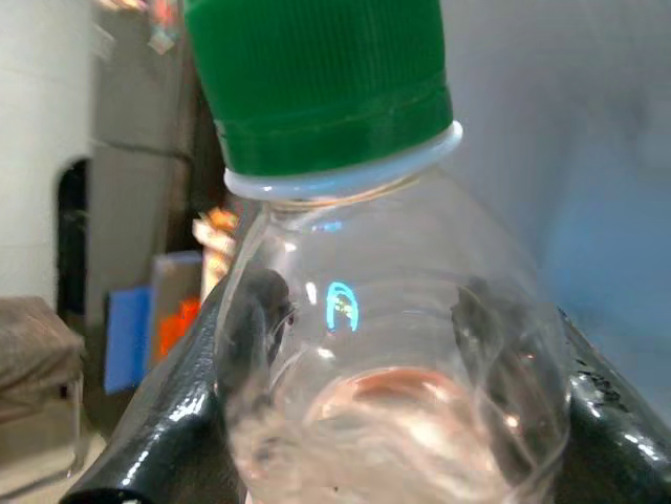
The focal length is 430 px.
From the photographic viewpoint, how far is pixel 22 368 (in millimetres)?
985

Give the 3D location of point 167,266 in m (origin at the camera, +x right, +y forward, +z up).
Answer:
(-0.355, 0.895, -0.038)

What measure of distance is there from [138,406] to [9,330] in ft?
4.10

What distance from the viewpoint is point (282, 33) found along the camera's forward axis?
0.173 feet

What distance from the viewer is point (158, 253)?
1.01 metres

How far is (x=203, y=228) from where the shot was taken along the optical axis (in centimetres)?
88.4

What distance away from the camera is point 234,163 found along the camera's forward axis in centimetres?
6.2

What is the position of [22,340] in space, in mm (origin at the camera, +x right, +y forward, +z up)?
(-746, 1008, -220)

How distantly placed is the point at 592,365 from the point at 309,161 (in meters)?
0.05

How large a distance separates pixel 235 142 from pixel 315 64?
0.02 metres

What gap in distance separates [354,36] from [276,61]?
0.01 meters

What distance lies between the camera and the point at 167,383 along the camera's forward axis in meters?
0.06

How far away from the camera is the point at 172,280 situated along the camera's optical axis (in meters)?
0.91

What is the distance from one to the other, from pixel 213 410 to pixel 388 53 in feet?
0.18

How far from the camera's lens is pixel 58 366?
103.9cm

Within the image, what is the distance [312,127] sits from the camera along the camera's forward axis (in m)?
0.06

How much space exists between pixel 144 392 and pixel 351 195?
0.138 ft

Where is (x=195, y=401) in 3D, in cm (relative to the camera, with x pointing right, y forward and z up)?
(-2.0, 6.0, -2.2)
